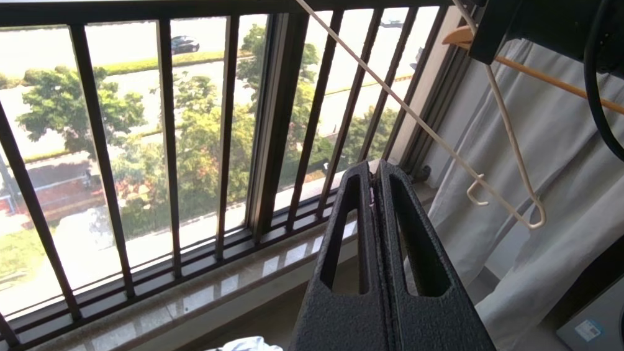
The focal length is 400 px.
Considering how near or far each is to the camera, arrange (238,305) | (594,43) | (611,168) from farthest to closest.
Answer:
(238,305) > (611,168) > (594,43)

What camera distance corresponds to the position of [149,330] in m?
1.138

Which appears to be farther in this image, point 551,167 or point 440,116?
point 440,116

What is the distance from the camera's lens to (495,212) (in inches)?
36.99

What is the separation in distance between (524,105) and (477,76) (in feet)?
2.482

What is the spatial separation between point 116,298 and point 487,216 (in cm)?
100.1

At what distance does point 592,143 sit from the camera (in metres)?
0.765

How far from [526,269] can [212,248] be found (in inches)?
36.22

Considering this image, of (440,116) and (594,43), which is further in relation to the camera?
(440,116)

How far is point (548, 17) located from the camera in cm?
23.6

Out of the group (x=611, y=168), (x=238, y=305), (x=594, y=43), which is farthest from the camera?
(x=238, y=305)

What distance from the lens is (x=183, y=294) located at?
1.234 metres

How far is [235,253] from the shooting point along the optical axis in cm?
133.6

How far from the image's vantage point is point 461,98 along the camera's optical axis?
5.329 ft

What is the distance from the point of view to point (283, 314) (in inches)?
61.08

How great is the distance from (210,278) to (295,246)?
31.8cm

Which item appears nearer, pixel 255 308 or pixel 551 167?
pixel 551 167

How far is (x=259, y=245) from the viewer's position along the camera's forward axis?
1.387 meters

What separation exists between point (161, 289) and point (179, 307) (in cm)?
7.8

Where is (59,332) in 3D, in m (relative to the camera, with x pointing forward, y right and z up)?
(1.044, -0.636, -0.398)

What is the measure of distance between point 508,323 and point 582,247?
1.044ft

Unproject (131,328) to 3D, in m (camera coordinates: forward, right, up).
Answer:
(1.130, -0.495, -0.423)

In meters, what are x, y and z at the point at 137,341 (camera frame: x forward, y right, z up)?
(1.129, -0.480, -0.460)
